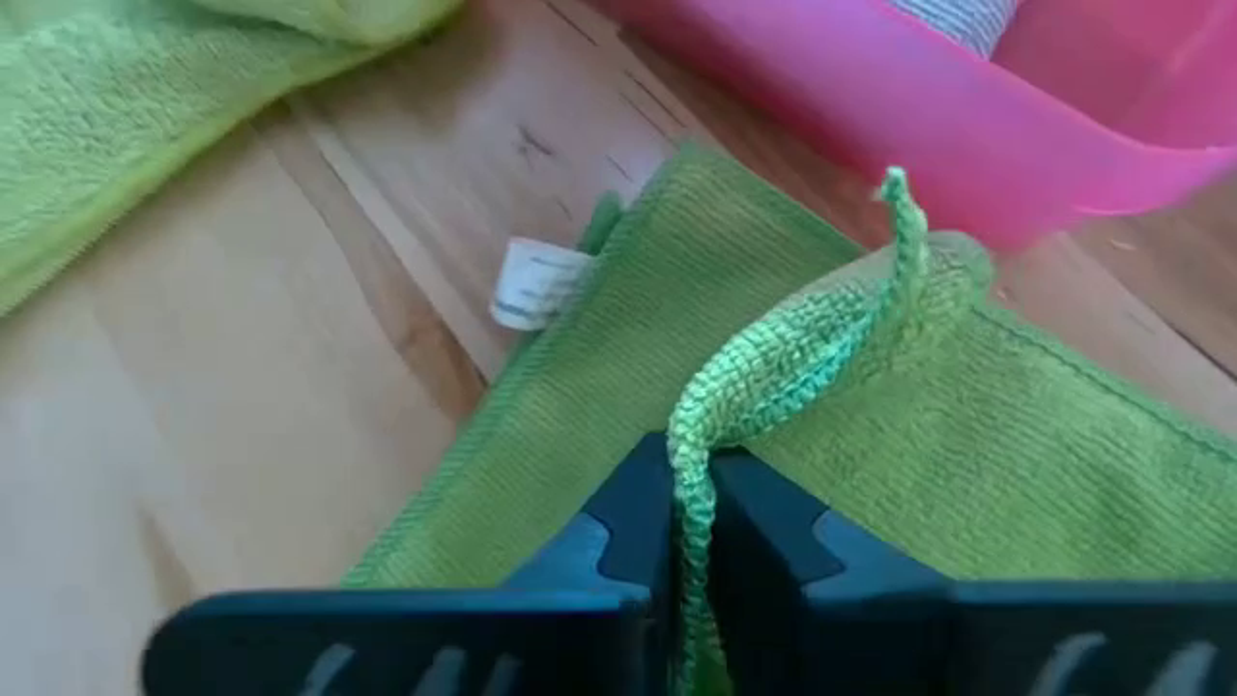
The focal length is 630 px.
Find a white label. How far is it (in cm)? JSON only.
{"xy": [544, 267], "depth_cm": 16.3}
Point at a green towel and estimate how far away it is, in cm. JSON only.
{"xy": [136, 76], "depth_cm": 17.9}
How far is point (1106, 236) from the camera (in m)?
0.14
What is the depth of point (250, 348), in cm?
18.2
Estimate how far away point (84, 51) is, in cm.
17.8
